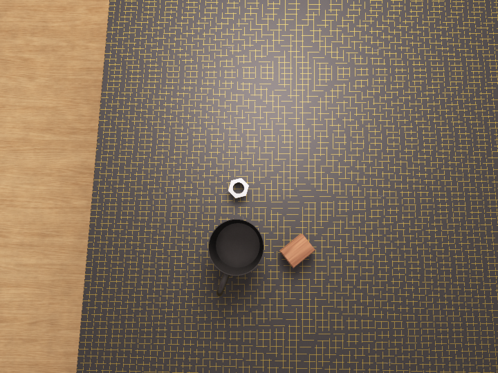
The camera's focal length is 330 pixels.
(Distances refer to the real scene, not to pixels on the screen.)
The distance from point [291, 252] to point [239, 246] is 3.6 in.
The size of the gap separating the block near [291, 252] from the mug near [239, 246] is 1.2 in.
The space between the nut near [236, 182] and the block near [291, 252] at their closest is 4.4 in.
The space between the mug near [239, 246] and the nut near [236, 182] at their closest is 1.6 in.
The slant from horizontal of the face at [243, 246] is 0 deg.
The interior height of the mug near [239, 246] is 2.7 in.
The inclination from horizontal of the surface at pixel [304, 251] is 0 deg.
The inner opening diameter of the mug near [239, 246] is 3.3 in.
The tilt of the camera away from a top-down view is 8 deg.
